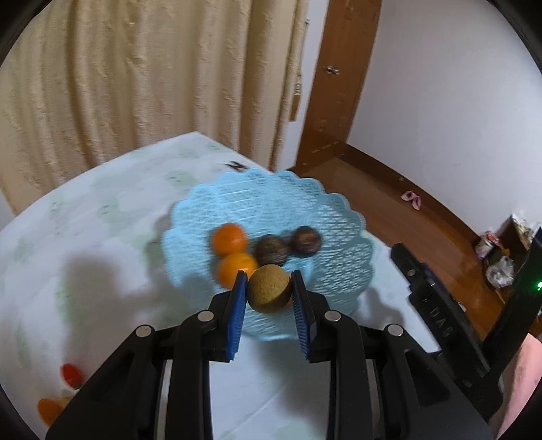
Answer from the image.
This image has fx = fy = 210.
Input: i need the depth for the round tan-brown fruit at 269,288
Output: Somewhere near 112 millimeters.
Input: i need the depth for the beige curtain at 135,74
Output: Somewhere near 359 millimeters.
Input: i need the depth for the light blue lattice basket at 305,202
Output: Somewhere near 280 millimeters.
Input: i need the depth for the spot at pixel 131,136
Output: Somewhere near 505 millimeters.
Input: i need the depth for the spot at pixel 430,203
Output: Somewhere near 1786 millimeters.
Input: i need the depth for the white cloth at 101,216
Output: Somewhere near 248 millimeters.
